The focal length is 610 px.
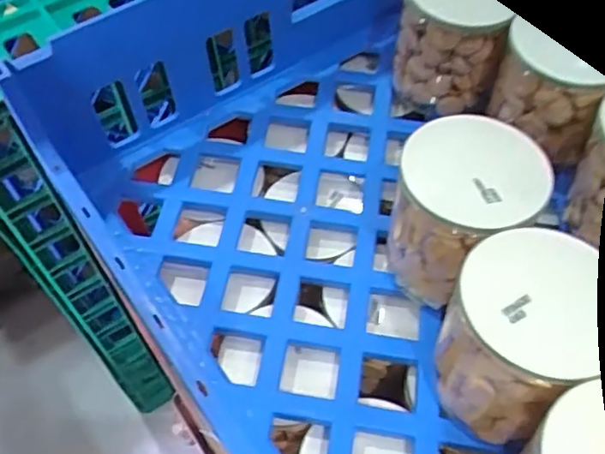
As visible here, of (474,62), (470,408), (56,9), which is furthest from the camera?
(56,9)

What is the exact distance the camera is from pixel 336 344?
1.524 ft

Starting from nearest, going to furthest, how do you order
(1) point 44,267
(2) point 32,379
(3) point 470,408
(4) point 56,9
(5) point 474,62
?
(3) point 470,408 < (5) point 474,62 < (4) point 56,9 < (1) point 44,267 < (2) point 32,379

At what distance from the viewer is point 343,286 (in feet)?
1.65

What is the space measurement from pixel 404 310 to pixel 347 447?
5.15 inches

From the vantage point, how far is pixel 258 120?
595 millimetres

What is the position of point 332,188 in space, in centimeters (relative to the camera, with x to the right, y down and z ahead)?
(2.9, -3.7, 57.5)

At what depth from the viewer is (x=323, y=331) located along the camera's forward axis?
471mm

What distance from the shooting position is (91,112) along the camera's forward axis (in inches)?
22.12

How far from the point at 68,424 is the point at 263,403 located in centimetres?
88.2

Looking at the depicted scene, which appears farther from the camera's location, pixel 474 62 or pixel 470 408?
pixel 474 62

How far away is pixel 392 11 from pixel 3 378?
1013 mm

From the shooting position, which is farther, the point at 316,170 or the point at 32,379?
the point at 32,379

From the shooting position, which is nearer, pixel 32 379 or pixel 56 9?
pixel 56 9

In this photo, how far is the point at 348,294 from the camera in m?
0.50

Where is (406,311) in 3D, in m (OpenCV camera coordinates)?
(0.086, 0.070, 0.506)

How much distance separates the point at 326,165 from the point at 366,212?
0.07 meters

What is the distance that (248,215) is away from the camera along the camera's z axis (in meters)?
0.54

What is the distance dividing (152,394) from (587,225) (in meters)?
0.79

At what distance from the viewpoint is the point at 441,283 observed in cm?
44.8

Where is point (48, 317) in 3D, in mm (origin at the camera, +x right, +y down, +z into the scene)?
(-504, 180, 1209)

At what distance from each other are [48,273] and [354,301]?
16.30 inches

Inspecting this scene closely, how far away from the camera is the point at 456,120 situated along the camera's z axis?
0.44 meters
